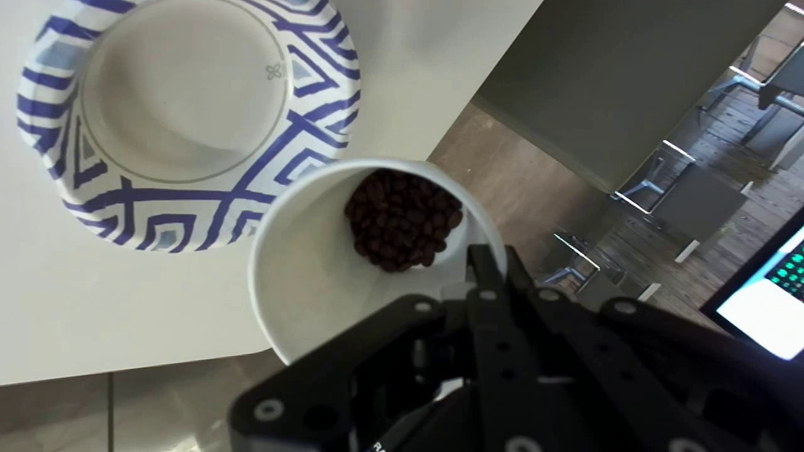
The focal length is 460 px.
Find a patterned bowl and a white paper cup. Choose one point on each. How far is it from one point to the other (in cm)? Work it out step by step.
Patterned bowl: at (188, 96), depth ≈ 22.9 cm
White paper cup: at (316, 286), depth ≈ 19.6 cm
Gap across the image ≈ 11.5 cm
Depth gap = 22.9 - 19.6 = 3.3 cm
Distance = √(gap across the image² + depth gap²) = √(11.5² + 3.3²) = 12.0 cm
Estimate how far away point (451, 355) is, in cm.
12.4
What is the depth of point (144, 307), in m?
0.301
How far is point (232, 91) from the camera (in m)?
0.243
